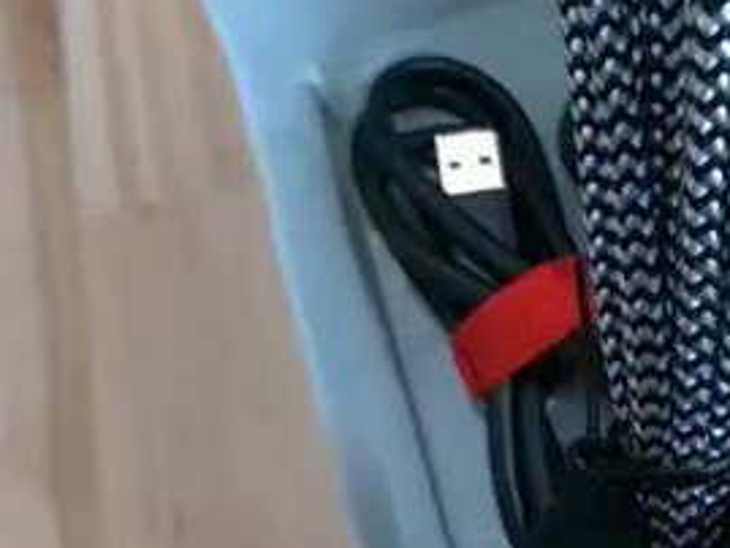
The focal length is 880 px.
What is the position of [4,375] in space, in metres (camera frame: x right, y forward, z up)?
(-0.074, 0.210, -0.022)

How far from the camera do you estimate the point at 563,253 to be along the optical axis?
16.4cm

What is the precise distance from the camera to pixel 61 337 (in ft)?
0.69

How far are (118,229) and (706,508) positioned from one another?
0.16 meters

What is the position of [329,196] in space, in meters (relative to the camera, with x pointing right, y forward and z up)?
(-0.006, 0.188, 0.015)

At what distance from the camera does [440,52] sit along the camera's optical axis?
0.20m

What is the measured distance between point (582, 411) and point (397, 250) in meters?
0.05

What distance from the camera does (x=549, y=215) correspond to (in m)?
0.17

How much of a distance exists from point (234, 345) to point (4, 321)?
5.1 cm

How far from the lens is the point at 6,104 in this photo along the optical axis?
0.758ft

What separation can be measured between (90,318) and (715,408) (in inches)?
6.22

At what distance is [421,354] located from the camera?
18.3 cm

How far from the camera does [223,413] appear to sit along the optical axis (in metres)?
0.20

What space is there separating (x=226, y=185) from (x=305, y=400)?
0.05 m

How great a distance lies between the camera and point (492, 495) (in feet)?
0.57

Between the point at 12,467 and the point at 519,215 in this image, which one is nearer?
the point at 519,215

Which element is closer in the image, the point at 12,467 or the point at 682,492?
the point at 682,492

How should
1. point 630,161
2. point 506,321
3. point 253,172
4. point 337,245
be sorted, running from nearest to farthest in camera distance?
point 630,161 < point 506,321 < point 337,245 < point 253,172

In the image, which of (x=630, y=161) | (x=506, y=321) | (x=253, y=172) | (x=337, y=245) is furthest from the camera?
(x=253, y=172)

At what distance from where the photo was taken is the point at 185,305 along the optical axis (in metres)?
0.20

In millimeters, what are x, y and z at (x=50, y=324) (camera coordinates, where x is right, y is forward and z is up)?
(-65, 211, -11)

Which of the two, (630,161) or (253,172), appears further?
(253,172)

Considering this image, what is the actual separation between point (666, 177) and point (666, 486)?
3.1 cm
